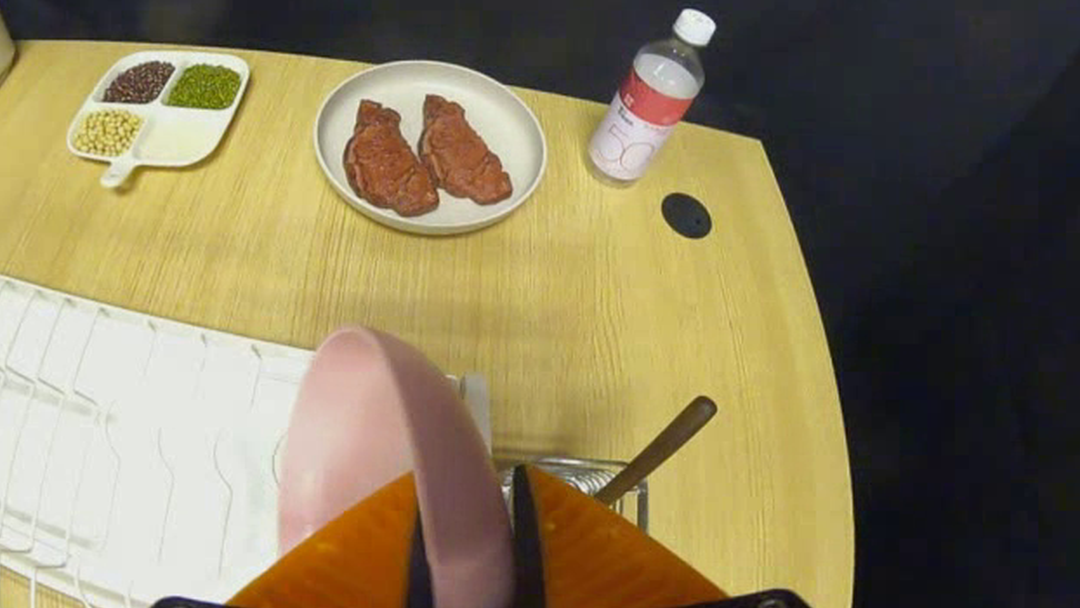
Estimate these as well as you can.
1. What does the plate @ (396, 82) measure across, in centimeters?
about 18.8 cm
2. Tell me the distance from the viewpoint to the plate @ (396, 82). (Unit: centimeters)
about 49.4 cm
